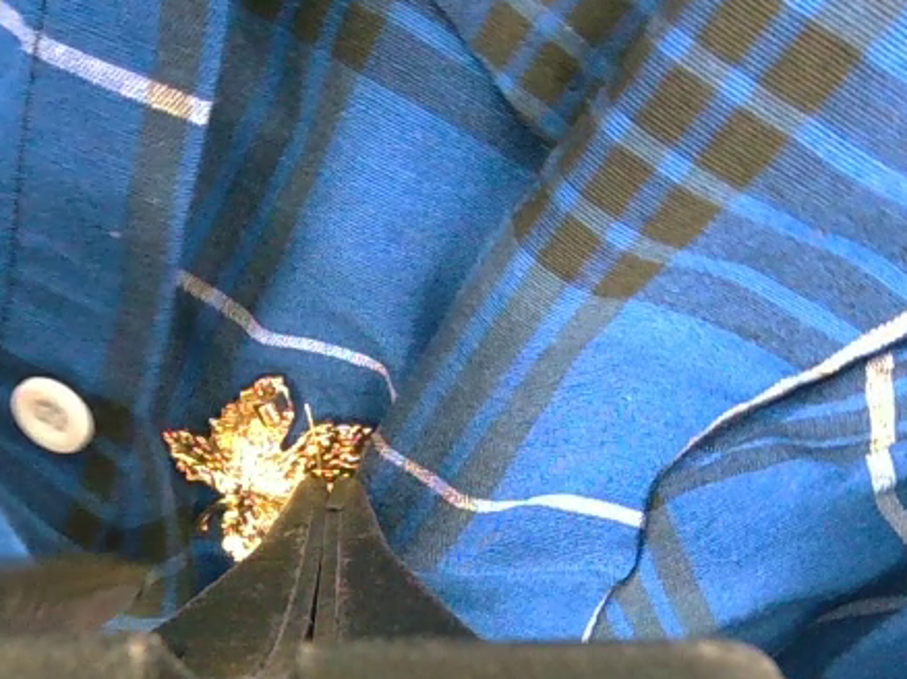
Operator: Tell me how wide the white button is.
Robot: about 0.015 metres
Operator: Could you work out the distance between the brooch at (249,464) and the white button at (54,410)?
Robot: about 0.034 metres
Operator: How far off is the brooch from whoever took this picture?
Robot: about 0.145 metres
